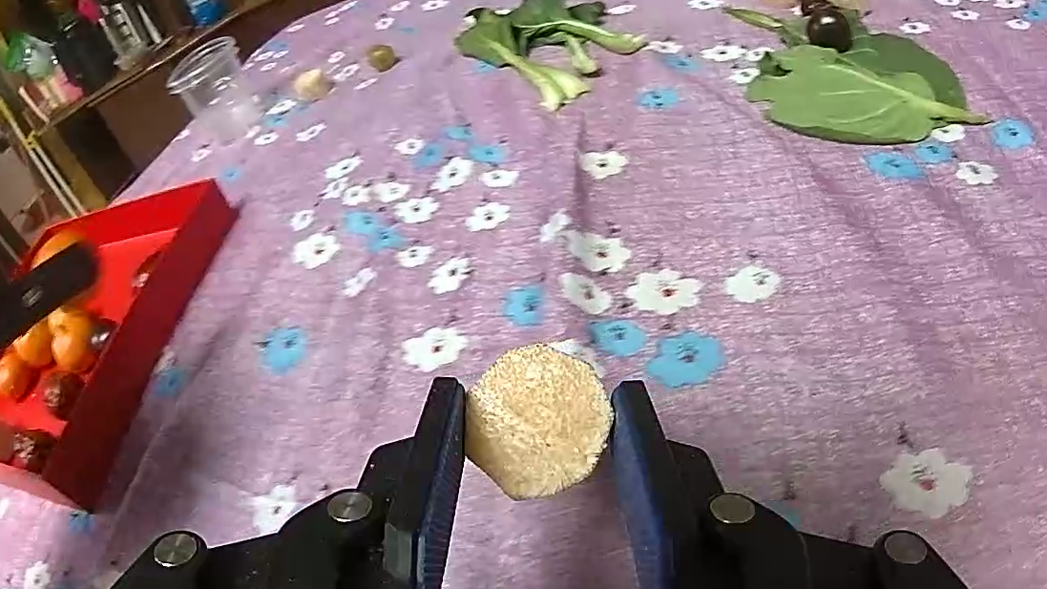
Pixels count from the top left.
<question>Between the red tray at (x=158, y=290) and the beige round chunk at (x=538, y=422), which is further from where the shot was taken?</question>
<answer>the red tray</answer>
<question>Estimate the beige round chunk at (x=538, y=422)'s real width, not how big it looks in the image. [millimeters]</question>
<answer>32 mm</answer>
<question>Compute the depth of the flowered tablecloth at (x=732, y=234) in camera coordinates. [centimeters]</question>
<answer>23.2 cm</answer>
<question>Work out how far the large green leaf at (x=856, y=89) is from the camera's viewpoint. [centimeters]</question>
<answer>25.9 cm</answer>
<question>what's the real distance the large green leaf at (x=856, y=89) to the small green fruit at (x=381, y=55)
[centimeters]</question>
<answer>38.6 cm</answer>
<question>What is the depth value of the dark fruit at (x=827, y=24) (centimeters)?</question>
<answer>29.9 cm</answer>
